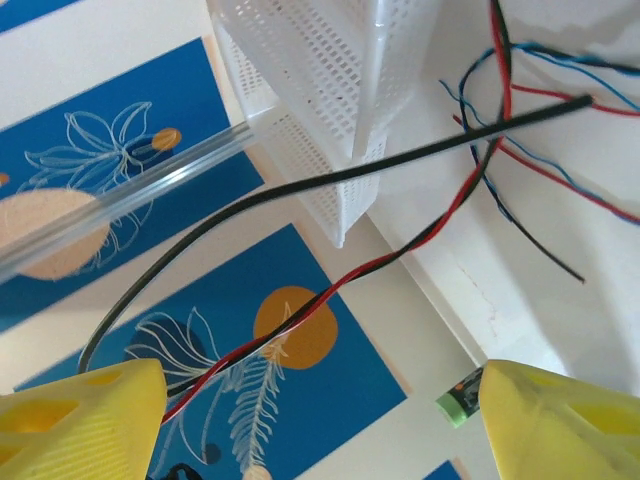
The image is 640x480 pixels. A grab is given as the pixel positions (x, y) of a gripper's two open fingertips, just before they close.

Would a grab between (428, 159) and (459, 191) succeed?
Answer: No

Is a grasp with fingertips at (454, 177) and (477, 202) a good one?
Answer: Yes

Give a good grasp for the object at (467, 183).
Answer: [[450, 182], [480, 207]]

